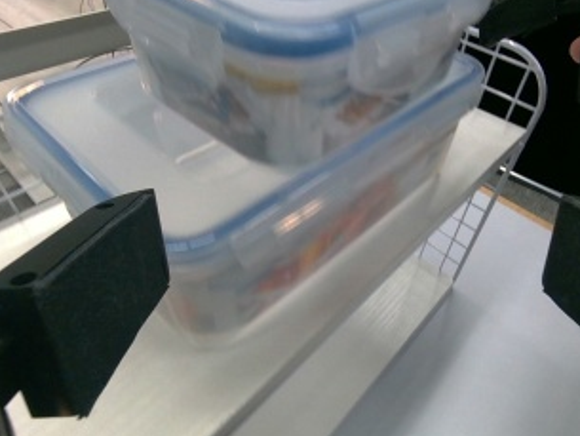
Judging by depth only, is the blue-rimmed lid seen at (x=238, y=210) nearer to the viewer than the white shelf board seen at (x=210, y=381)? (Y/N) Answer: Y
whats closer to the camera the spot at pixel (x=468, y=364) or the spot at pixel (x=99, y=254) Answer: the spot at pixel (x=99, y=254)
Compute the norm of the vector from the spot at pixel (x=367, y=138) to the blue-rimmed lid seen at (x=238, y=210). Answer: approx. 57 mm
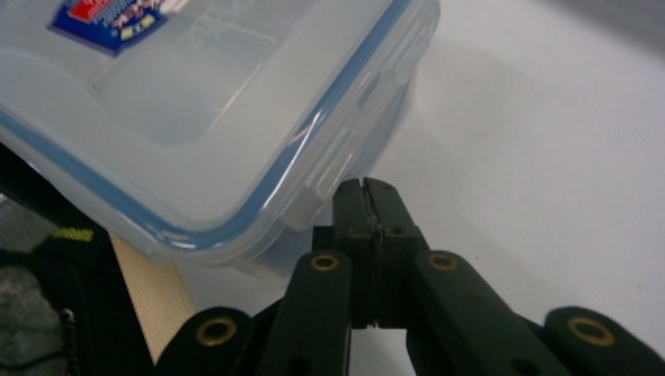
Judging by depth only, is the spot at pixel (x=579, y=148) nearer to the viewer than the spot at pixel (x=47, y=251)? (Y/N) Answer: Y
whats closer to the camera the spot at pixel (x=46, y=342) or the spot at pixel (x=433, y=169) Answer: the spot at pixel (x=433, y=169)
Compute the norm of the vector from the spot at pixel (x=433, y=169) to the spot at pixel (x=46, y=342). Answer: approx. 246 mm
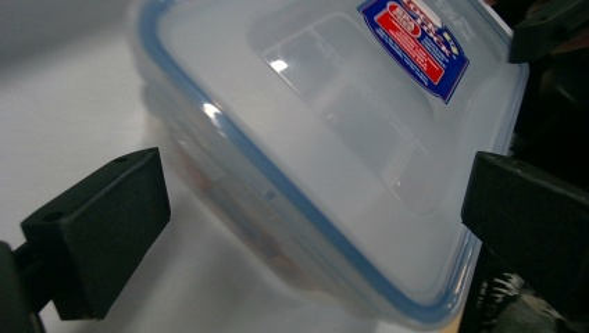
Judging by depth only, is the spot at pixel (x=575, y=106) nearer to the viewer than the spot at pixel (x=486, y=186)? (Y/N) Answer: N
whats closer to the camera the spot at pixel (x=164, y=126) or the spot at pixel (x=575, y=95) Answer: the spot at pixel (x=164, y=126)
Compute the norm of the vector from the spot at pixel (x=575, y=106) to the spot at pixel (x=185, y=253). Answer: approx. 429 mm
